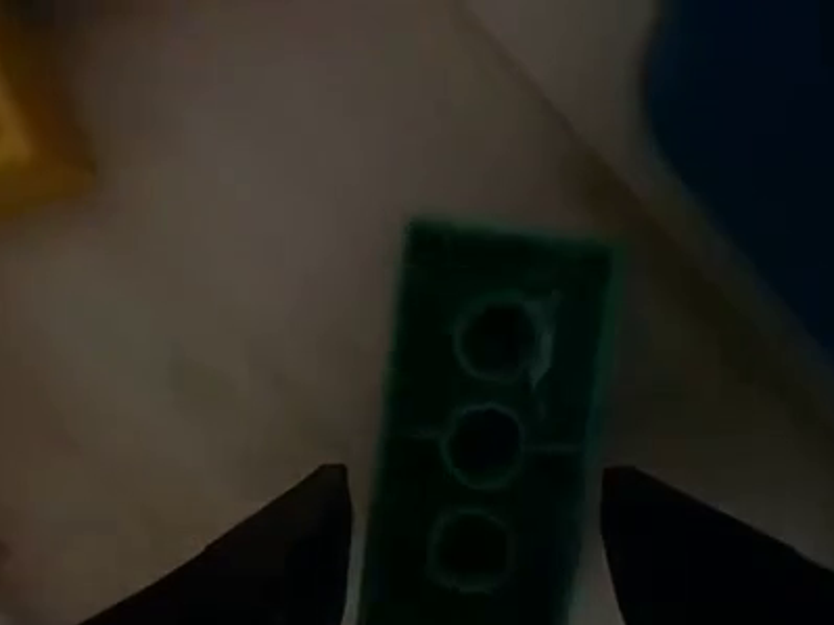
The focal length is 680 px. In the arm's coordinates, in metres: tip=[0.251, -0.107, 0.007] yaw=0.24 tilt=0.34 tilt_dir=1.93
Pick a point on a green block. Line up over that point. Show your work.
Green block: at (485, 440)
Where the gripper would land: (485, 500)
Gap right in the image ≈ 0.000 m
Gap up in the image ≈ 0.010 m
Image right, in the arm's axes = (cos(yaw), sin(yaw)) = (cos(0.24), sin(0.24)) = (0.971, 0.238)
Image up, in the arm's axes = (-sin(yaw), cos(yaw)) = (-0.238, 0.971)
Move = gap right × image right + gap up × image up = 0.000 × (0.971, 0.238) + 0.010 × (-0.238, 0.971) = (-0.002, 0.010) m
New position = tip + move = (0.251, -0.107) + (-0.002, 0.010) = (0.249, -0.097) m
Length of the move = √((-0.002)² + 0.010²) = 0.010 m
Lined up before the move (within 0.02 m)? 0.010 < 0.02, so yes
